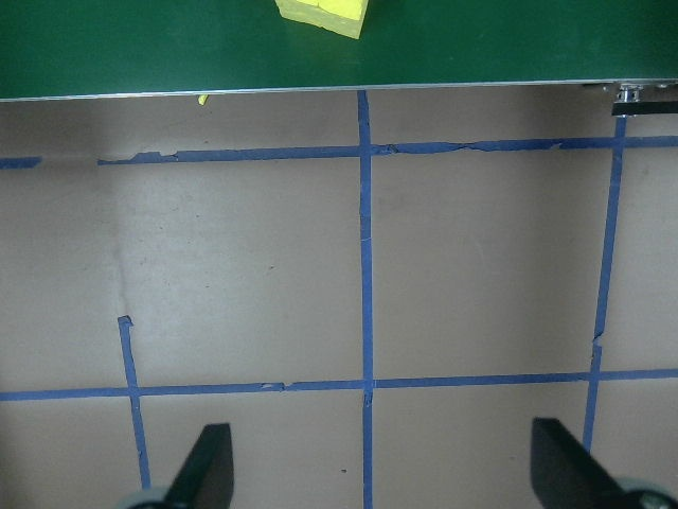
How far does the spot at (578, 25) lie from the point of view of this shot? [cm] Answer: 36.9 centimetres.
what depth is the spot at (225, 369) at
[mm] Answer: 515 millimetres.
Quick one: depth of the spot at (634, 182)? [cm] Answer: 47.2 centimetres.
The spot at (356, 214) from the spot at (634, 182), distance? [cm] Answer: 27.0 centimetres.
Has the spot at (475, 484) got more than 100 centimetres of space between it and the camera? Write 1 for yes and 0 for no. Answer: 0
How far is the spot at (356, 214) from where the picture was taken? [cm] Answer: 47.6 centimetres.
